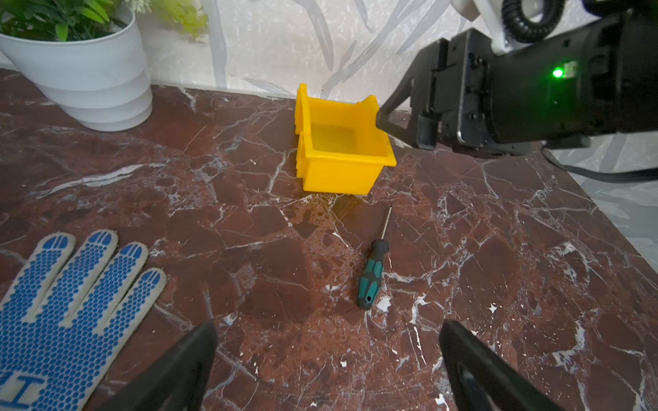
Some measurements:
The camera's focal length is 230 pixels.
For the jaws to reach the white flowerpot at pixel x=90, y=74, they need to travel 253 mm to the left, 93 mm up and 222 mm forward.
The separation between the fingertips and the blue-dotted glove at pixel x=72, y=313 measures 253 mm.
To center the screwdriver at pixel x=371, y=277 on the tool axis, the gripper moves 52 mm to the right and 101 mm down.
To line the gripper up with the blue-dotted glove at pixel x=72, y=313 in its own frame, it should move 224 mm to the left and 84 mm down.
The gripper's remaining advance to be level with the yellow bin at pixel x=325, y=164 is 219 mm.
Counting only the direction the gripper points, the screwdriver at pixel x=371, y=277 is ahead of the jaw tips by 140 mm.
